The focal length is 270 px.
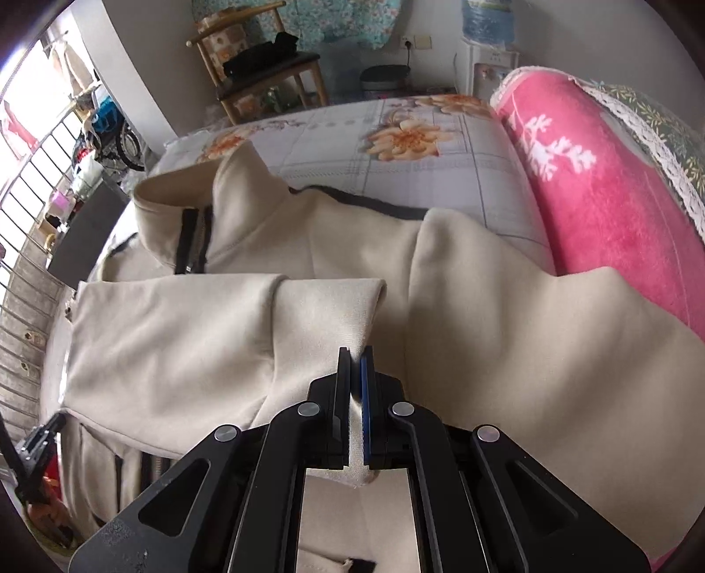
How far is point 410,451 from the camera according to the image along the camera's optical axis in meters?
0.07

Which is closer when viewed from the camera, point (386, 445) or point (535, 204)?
point (386, 445)

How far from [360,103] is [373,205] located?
203 millimetres

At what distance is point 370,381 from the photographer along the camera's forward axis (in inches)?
3.58

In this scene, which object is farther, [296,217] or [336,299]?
[296,217]

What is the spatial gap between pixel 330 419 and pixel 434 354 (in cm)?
8.4

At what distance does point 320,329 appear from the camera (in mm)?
131

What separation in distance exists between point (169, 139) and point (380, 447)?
1614 mm

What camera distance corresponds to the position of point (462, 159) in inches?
8.28

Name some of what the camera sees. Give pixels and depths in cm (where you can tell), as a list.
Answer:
- sleeve [176, 335]: 16.1 cm
- pink blanket [595, 176]

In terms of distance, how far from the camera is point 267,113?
1.19 metres

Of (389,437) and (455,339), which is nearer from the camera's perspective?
(389,437)

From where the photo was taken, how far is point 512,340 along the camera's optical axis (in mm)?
137

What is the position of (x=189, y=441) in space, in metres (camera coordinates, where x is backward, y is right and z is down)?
(-0.134, -0.115, 0.102)

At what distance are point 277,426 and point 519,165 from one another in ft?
0.84

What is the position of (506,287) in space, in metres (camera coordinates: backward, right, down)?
(-0.148, 0.089, -0.002)

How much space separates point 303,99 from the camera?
1209mm

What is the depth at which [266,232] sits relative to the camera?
191mm
